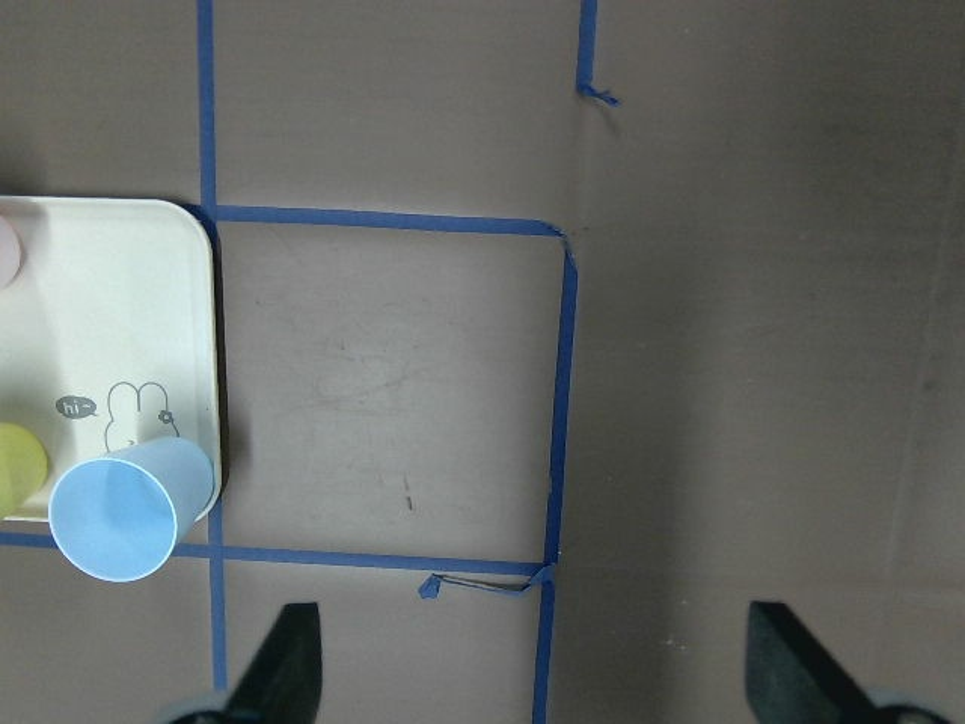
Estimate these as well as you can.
<question>Relative to the hand, does the light blue cup fall on the left or right?
Options: right | left</question>
<answer>left</answer>
<question>In gripper-forward terms, how far away is the light blue cup from the tips?
Options: 9.0 cm | 30.0 cm | 16.5 cm | 5.0 cm</question>
<answer>30.0 cm</answer>
